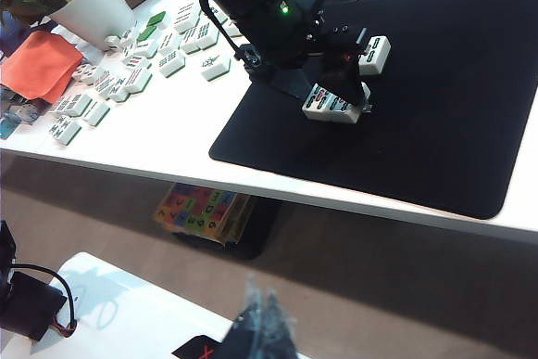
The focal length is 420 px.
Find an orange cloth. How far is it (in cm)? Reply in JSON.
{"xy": [40, 69], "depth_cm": 95.4}
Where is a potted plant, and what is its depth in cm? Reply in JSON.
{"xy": [97, 14], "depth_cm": 93.8}
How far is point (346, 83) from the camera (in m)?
0.396
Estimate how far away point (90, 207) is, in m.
2.211
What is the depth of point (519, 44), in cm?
40.7
